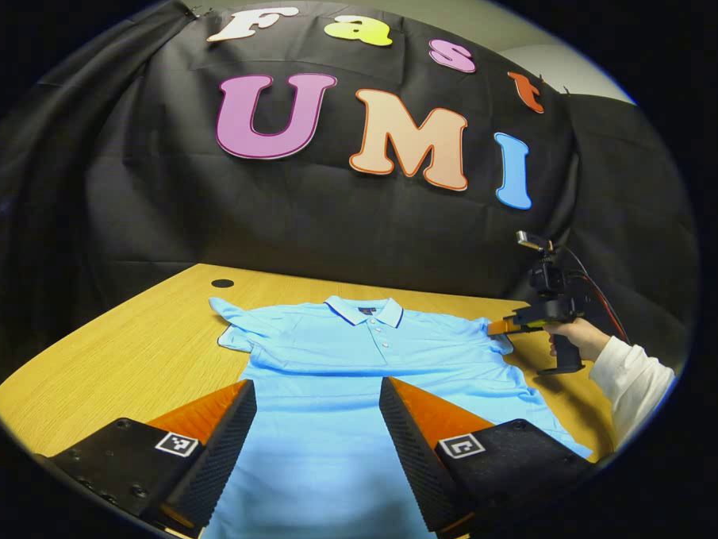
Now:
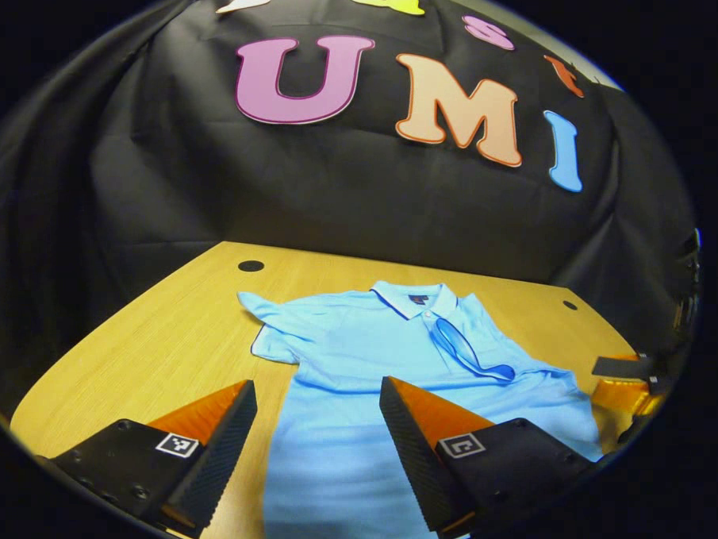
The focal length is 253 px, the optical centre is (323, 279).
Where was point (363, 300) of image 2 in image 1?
[316, 310]
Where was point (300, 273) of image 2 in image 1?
[264, 289]
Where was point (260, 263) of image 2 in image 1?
[231, 282]
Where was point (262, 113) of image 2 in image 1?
[237, 148]
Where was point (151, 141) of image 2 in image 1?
[140, 167]
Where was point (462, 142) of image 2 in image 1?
[409, 171]
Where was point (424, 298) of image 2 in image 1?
[372, 309]
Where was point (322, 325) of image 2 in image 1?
[277, 327]
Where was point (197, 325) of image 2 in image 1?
[174, 325]
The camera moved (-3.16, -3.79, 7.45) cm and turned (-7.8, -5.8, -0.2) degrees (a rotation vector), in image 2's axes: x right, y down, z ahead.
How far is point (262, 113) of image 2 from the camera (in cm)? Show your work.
Same point in image 1: (237, 148)
Lens distortion: too large to triangulate
Depth by eye ≈ 43.9 cm
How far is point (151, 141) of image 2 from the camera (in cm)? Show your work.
Same point in image 1: (140, 167)
Lens distortion: too large to triangulate
Depth by eye ≈ 46.3 cm
